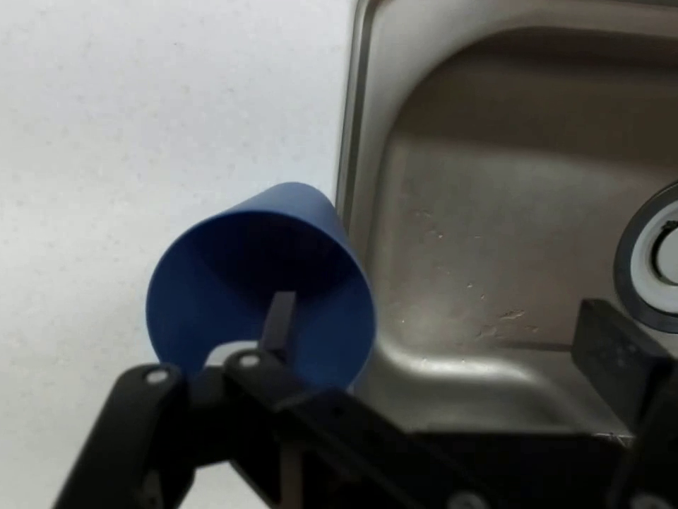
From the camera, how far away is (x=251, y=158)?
0.33 meters

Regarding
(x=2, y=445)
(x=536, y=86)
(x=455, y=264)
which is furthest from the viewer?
(x=455, y=264)

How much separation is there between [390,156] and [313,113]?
202mm

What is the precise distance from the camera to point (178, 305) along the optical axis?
21.7 centimetres

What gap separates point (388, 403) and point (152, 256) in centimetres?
31.6

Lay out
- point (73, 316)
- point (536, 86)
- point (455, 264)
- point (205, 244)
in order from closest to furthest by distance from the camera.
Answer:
point (205, 244) < point (73, 316) < point (536, 86) < point (455, 264)

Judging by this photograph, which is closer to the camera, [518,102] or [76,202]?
[76,202]

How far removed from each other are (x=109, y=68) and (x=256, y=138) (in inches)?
3.79

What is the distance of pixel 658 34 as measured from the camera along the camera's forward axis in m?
0.34

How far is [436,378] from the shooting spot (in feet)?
1.91

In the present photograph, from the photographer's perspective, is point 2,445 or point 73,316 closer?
point 73,316

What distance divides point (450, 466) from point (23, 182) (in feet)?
1.15

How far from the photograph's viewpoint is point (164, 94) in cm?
32.0

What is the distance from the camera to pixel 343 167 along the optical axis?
0.34m

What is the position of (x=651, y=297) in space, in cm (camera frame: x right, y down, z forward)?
(36.9, 5.1, 61.0)

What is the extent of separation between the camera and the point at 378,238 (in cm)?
53.6

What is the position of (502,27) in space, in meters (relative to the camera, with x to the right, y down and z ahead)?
(0.104, -0.144, 0.330)

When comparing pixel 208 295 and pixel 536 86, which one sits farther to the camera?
pixel 536 86

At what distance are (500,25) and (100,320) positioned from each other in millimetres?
335

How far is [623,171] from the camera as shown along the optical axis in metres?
0.54

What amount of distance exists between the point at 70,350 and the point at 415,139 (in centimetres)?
35.4

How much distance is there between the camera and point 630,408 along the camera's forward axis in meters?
0.13

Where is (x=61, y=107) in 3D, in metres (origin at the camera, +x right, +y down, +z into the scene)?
(-0.172, -0.091, 0.323)
